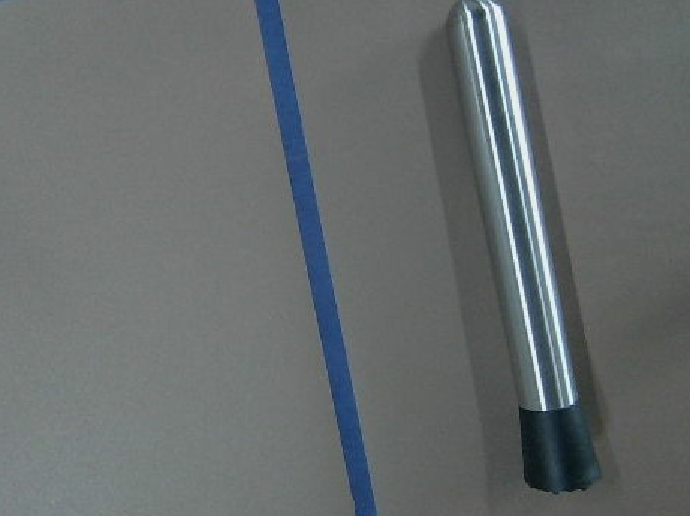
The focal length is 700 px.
Give me the depth of the surface at (213, 407). Measure in cm. Return JSON.
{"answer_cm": 30.9}
Based on this photo, what's the distance between the surface at (87, 219) and the surface at (118, 153), in cm? Return JSON.
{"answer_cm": 3.2}
Quick one: depth of the surface at (340, 419), in cm? Return JSON.
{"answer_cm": 31.3}
Camera distance of the surface at (93, 385), in cm? Return JSON.
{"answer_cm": 30.4}
The surface at (86, 256): less than 70 centimetres from camera? Return JSON.
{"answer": true}
What's the as-the-crow-flies distance from the surface at (213, 407) to the surface at (56, 141), in cm? Return JSON.
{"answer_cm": 13.5}
